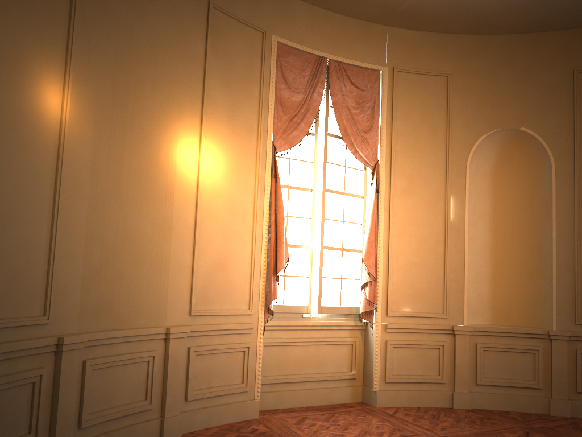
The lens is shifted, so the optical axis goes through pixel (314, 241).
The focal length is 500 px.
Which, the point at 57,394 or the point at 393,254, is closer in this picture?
the point at 57,394

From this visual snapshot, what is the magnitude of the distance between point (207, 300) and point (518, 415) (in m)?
3.45

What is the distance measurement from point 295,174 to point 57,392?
3.16 meters

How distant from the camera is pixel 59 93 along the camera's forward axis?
3146 millimetres

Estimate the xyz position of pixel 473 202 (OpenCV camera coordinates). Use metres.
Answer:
(1.91, -0.47, 6.02)

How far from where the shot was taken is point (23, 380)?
2.89 meters

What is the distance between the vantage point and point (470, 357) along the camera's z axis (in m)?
5.57

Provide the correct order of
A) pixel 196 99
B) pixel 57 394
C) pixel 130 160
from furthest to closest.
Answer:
pixel 196 99 → pixel 130 160 → pixel 57 394

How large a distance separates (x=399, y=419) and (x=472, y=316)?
166 cm

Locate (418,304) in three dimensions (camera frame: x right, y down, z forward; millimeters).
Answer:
(1157, 690, 5590)

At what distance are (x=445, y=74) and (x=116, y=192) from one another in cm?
399

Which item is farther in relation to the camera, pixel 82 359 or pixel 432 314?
pixel 432 314

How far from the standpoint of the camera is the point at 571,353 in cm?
538

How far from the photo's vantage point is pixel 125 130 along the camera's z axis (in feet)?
12.2

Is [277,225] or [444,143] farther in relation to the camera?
[444,143]

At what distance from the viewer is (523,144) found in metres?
5.92

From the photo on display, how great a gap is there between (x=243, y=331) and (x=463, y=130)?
3.37 meters

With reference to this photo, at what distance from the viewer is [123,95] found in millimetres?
3716

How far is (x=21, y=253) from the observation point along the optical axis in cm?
287

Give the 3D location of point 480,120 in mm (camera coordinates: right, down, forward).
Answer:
(1913, -1389, 5799)

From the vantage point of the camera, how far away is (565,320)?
543 cm

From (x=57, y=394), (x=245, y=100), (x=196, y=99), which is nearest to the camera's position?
(x=57, y=394)

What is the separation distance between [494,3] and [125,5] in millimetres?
3684
